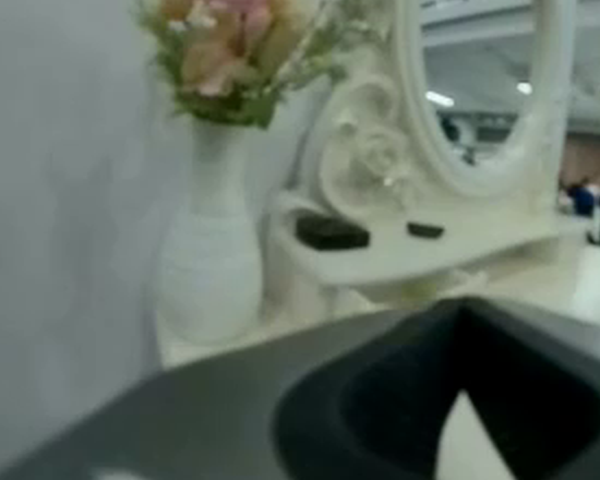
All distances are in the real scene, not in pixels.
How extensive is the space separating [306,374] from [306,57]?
0.246 meters

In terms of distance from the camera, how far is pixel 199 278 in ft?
1.035

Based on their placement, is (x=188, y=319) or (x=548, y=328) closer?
(x=548, y=328)

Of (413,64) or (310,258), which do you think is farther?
(413,64)

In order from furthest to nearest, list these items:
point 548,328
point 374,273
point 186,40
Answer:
point 374,273, point 186,40, point 548,328

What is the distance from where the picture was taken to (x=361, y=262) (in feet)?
1.080

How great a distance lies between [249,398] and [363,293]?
26.1 centimetres

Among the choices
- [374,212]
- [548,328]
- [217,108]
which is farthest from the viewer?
[374,212]

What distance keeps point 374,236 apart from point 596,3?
3.015 meters

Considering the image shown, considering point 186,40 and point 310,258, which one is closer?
point 186,40

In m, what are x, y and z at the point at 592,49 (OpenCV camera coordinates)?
(2.750, -1.797, 1.952)

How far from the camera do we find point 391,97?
1.277 ft

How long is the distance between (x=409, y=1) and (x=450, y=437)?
18.84 inches

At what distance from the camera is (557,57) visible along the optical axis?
53.3 cm

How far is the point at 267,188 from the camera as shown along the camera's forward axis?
42.1 cm

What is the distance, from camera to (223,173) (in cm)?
30.8

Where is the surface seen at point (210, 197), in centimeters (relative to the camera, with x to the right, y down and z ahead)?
(-7.8, -3.5, 31.1)

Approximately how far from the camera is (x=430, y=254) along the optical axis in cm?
36.4

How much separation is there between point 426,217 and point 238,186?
300 millimetres

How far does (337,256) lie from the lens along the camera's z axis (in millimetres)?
339

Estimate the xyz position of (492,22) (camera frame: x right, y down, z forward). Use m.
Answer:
(1.733, -2.108, 2.354)

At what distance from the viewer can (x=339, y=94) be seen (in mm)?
384

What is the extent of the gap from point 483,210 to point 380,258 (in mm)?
328
